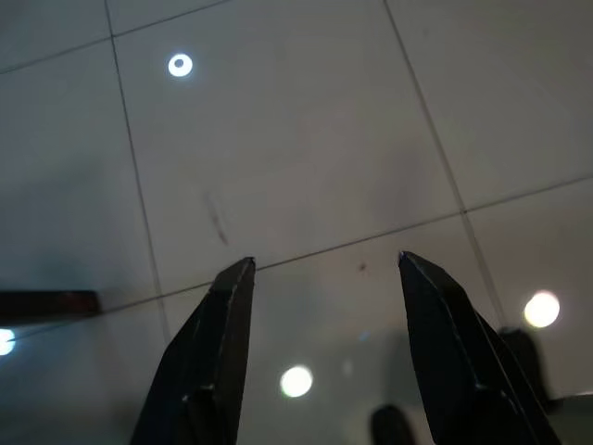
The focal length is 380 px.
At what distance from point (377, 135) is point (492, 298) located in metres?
0.368

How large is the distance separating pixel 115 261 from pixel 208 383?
0.819 meters

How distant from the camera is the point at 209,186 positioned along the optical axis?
0.794 metres

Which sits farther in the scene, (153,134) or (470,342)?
(153,134)

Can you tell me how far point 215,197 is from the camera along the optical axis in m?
0.786

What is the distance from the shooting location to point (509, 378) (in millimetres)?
69

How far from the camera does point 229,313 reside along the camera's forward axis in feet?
0.266

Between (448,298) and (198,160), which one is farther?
(198,160)

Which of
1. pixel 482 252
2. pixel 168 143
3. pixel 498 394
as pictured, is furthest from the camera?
pixel 168 143

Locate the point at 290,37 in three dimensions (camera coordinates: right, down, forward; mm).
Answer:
(-19, -412, 853)

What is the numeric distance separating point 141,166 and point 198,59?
0.267 m

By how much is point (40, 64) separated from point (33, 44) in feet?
0.192

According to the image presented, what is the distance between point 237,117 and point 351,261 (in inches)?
15.63

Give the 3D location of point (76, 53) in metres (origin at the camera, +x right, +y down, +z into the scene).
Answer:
(-0.510, -0.389, 0.879)

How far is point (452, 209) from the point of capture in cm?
69.8

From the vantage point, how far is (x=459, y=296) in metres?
0.084

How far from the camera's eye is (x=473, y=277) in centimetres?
66.1

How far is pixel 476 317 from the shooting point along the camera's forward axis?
80 millimetres

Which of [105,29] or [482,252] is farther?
[105,29]

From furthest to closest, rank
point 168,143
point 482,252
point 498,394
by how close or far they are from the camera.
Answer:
point 168,143, point 482,252, point 498,394

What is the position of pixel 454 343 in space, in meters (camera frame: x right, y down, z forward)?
(0.031, 0.024, 0.076)

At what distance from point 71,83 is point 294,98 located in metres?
0.510

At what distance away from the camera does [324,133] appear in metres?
0.796
